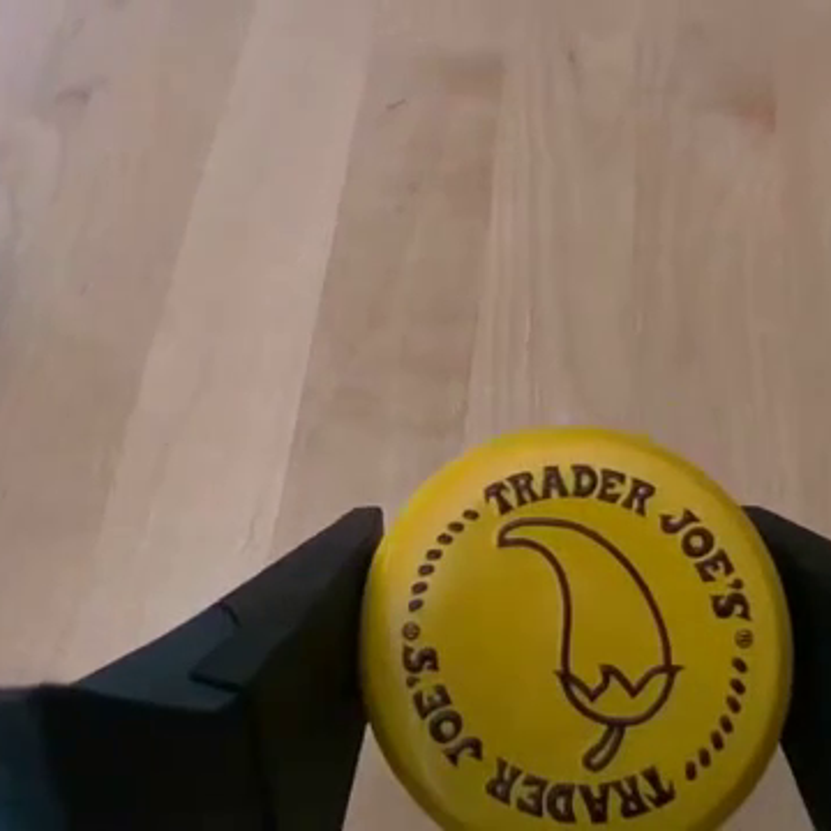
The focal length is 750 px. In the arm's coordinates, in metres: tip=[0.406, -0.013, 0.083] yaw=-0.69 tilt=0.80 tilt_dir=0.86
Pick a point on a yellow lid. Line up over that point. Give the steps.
Yellow lid: pixel (578, 647)
Where the gripper would land: (557, 553)
Offset right in the picture ≈ -0.001 m
Offset up in the picture ≈ -0.018 m
Picture right, in the arm's axes = (cos(yaw), sin(yaw)) = (cos(-0.69), sin(-0.69)) = (0.771, -0.637)
Picture up, in the arm's axes = (-sin(yaw), cos(yaw)) = (0.637, 0.771)
Move = offset right × picture right + offset up × picture up = -0.001 × (0.771, -0.637) + (-0.018) × (0.637, 0.771) = (-0.012, -0.013) m
Target = tip + move = (0.406, -0.013) + (-0.012, -0.013) = (0.394, -0.026) m
Distance to move = √((-0.012)² + (-0.013)²) = 0.018 m
Lined up before the move (within 0.02 m)? 0.018 < 0.02, so yes
